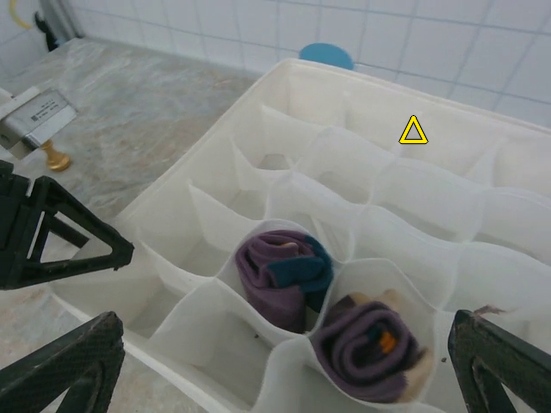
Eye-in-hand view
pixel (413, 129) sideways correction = right by 14 centimetres
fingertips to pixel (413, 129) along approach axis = 29 centimetres
